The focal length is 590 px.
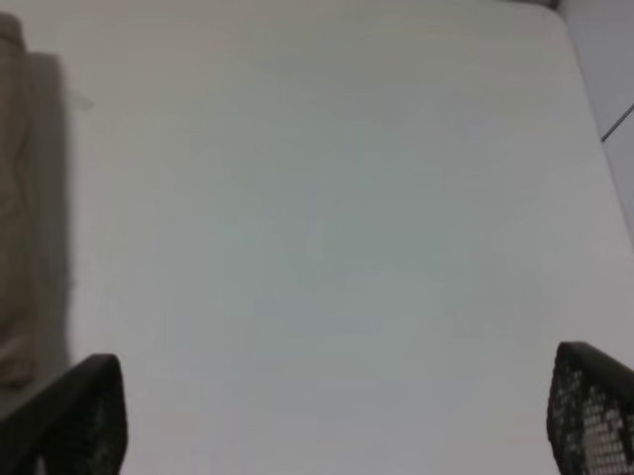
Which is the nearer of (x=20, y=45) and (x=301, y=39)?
(x=20, y=45)

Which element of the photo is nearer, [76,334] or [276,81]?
[76,334]

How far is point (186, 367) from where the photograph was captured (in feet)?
1.228

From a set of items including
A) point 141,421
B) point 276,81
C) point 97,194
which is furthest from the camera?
point 276,81

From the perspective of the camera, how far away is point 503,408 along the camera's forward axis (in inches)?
15.29

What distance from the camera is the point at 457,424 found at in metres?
0.380

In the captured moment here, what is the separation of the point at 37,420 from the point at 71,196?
1.170 feet

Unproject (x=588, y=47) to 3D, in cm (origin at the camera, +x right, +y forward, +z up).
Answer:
(24.3, 53.3, 17.2)

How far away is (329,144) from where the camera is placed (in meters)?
0.470

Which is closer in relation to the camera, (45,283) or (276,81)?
(45,283)

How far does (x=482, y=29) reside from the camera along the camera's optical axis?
0.554 metres

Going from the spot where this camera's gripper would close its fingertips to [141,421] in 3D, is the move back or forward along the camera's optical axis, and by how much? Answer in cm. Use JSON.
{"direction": "forward", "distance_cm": 23.5}

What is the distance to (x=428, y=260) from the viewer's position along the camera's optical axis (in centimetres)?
43.2

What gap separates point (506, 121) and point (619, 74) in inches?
3.75

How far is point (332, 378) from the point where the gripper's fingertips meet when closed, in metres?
0.270

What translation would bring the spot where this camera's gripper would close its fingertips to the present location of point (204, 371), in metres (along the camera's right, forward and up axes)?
(-0.073, 0.255, -0.051)

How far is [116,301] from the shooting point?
38.7 cm

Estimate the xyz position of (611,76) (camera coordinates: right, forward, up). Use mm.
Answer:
(247, 502, 137)

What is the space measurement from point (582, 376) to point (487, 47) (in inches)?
19.37

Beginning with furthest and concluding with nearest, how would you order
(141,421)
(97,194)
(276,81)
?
(276,81)
(97,194)
(141,421)

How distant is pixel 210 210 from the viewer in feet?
1.406

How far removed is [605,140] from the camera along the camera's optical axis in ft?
1.663

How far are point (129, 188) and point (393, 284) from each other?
0.657ft

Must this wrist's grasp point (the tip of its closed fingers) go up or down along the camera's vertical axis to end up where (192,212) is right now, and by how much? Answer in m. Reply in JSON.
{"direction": "up", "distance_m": 0.051}

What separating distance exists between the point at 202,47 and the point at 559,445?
1.491 ft

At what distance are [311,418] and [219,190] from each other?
175mm

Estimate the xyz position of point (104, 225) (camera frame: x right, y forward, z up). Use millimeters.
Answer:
(-144, 412, 11)
